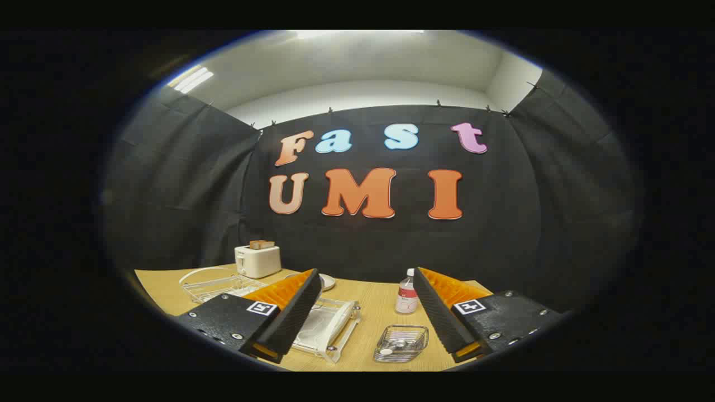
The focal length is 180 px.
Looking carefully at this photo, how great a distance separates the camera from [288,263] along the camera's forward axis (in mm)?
798

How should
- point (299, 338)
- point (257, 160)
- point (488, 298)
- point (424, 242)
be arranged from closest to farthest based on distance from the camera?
point (488, 298) < point (299, 338) < point (424, 242) < point (257, 160)

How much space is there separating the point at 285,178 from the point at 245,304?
2.929ft

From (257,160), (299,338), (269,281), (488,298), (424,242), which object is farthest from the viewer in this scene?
(257,160)

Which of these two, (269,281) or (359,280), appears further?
(359,280)

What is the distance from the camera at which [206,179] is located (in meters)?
0.750

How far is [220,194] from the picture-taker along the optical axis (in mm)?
834

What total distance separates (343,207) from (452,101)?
43.76 inches

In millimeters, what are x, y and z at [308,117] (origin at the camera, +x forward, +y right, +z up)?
(880, -305, 587)

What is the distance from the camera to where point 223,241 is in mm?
836

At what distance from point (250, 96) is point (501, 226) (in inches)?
89.54

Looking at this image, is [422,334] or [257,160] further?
[257,160]

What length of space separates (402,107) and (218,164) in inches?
42.89

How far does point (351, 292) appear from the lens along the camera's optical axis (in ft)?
1.927

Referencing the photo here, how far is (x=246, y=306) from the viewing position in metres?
0.063

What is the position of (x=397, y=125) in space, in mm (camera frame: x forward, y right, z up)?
(761, 161, 440)

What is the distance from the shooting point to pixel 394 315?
1.385 feet

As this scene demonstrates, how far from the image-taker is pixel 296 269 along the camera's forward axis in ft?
2.579

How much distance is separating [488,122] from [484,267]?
31.71 inches

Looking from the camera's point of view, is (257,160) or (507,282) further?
(257,160)

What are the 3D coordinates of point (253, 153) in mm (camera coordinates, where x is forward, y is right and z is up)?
(944, -675, 392)

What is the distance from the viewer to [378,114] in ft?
2.592

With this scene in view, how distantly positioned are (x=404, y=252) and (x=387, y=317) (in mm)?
337
